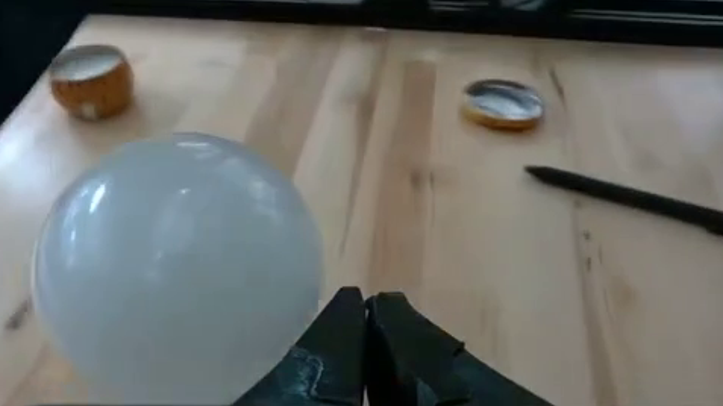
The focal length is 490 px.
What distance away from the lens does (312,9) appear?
484 mm

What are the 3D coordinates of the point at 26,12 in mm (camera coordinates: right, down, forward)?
(-76, -43, 107)

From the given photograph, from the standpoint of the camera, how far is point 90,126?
1.174ft

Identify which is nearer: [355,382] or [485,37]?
[355,382]

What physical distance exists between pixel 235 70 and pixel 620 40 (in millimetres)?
346

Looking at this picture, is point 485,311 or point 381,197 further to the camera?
point 381,197

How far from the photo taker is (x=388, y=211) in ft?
0.980

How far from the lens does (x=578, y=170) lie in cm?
33.1

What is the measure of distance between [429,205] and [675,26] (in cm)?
32.1

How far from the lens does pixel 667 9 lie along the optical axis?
0.486m

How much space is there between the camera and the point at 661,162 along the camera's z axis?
1.116ft

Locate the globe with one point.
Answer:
[181,265]

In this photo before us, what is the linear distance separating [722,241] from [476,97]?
180mm

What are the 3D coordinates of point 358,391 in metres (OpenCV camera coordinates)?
(0.000, 0.024, 0.063)

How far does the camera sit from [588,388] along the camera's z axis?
220 mm

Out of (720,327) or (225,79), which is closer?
(720,327)

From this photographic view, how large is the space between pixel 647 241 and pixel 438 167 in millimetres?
127

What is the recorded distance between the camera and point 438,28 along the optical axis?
0.481m
